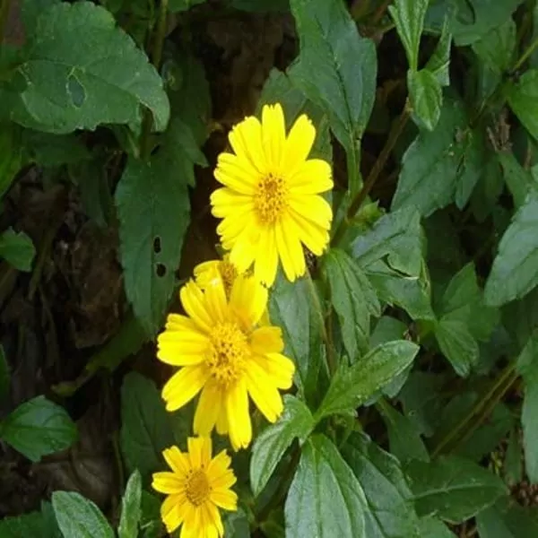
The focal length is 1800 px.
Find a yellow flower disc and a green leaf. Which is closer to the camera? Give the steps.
Yellow flower disc: at (272, 195), depth ≈ 30.9 cm
Green leaf: at (155, 222), depth ≈ 37.8 cm
Compare the depths: 30.9 < 37.8
Closer: yellow flower disc
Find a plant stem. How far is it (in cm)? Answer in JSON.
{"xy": [373, 172], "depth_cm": 34.1}
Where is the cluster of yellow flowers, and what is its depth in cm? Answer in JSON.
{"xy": [238, 312], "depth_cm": 31.5}
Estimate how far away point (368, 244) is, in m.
0.342
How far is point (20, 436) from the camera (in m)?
0.382
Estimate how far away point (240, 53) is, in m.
0.436
